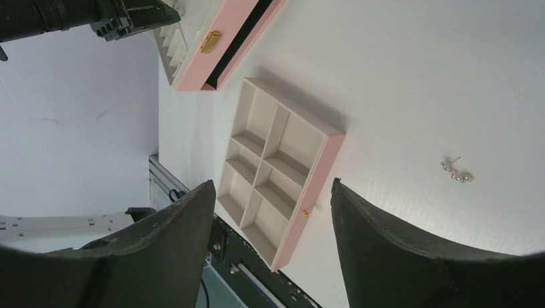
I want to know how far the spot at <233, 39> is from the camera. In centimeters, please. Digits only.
39.8
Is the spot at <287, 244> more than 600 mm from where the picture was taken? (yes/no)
No.
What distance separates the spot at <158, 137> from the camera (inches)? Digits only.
29.2
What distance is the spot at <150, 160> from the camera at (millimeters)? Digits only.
808
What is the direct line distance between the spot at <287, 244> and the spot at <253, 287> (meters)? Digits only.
0.161
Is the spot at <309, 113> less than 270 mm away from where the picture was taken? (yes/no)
No.
